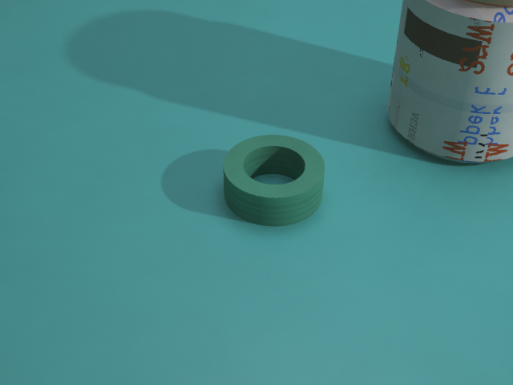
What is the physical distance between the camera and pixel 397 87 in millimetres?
433

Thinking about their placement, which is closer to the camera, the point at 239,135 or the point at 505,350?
the point at 505,350

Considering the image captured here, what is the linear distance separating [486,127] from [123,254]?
7.84 inches

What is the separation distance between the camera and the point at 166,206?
0.401 m

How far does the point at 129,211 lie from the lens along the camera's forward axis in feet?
1.304

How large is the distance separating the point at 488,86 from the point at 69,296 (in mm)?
229

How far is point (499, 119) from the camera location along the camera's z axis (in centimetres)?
40.4

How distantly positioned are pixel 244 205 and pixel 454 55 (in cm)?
12.9

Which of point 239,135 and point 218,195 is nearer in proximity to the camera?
point 218,195

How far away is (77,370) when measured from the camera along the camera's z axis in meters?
0.322

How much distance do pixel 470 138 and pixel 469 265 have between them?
0.253 ft

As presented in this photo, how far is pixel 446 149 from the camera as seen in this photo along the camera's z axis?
422 millimetres

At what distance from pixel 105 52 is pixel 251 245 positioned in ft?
0.682

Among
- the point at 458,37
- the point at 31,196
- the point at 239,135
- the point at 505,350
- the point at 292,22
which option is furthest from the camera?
the point at 292,22

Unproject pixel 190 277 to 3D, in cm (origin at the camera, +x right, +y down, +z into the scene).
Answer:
(-3.1, 4.0, 36.3)

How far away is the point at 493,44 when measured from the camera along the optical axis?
0.376 metres

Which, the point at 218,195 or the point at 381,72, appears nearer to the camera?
the point at 218,195

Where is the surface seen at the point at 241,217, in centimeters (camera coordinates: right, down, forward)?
(-0.8, 1.3, 39.4)

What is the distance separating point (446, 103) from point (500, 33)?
1.91 inches

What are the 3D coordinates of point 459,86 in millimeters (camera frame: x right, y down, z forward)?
(104, -54, 395)

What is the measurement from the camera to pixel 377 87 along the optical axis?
488 mm

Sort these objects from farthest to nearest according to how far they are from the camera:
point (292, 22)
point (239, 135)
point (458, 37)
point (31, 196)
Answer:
point (292, 22), point (239, 135), point (31, 196), point (458, 37)

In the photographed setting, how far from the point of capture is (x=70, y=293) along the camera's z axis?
0.354 metres
